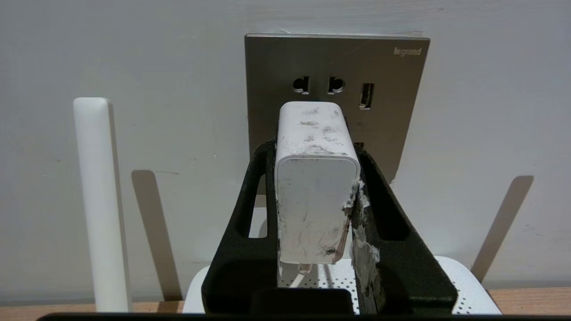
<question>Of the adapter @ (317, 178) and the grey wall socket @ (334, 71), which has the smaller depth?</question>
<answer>the adapter</answer>
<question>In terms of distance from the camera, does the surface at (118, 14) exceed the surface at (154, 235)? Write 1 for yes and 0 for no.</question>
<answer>0</answer>
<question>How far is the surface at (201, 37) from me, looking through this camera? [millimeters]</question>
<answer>132 millimeters</answer>
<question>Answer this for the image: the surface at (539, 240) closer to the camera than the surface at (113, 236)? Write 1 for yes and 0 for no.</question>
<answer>0</answer>
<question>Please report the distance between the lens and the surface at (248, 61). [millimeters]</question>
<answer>127 millimeters</answer>
